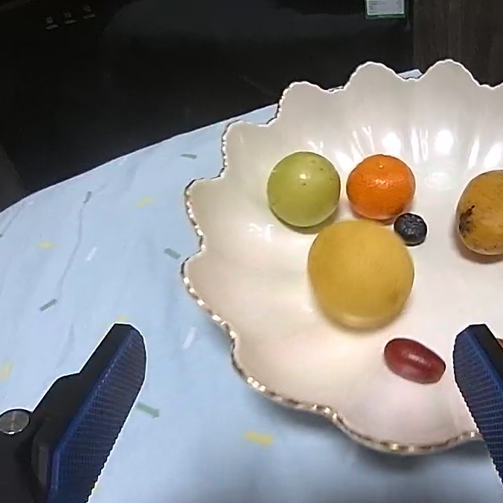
Would a gripper starting at the right edge of the image have less or more risk of hitting the big yellow fruit located at [360, 267] than one at the left edge?
more
When handing tools across in bottom-to-top image order, which of the big yellow fruit located at [360, 267] or the green fruit located at [302, 183] passes over last?
the green fruit
